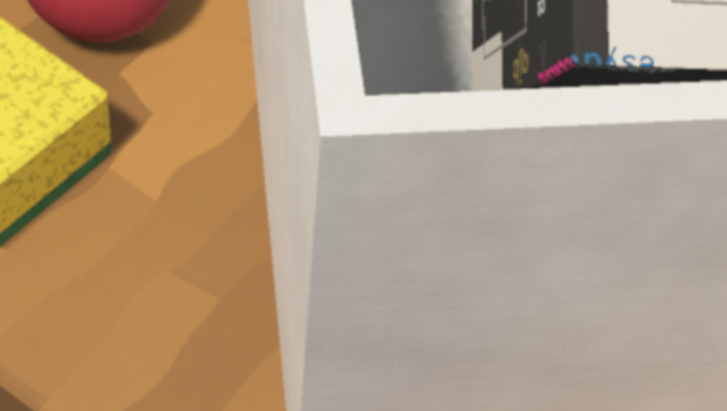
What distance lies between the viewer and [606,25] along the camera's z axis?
0.424 metres

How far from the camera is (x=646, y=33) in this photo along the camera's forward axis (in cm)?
42.6

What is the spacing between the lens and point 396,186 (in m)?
0.380

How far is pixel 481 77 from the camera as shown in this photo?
0.505 metres

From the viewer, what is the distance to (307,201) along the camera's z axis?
40.5 centimetres

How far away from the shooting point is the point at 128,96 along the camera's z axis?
0.586 meters

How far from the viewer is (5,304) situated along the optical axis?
0.532m

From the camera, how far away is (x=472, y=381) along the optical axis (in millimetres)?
455
